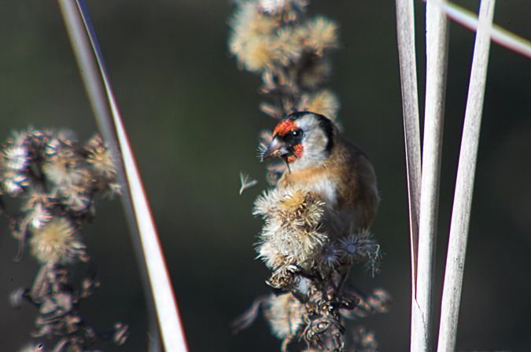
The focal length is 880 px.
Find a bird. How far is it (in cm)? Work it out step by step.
Location: (326, 168)
Endpoints: (282, 119), (372, 220)
Apparent size = sqrt((372 - 282)**2 + (220 - 119)**2) = 135 px
Actual size ~ 5.6 cm
Distance from the camera = focal length * actual size / apparent size = 880 * 5.6 / 135 = 36.5 cm
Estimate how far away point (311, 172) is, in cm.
36.8
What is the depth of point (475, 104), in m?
0.251
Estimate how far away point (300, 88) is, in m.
0.303
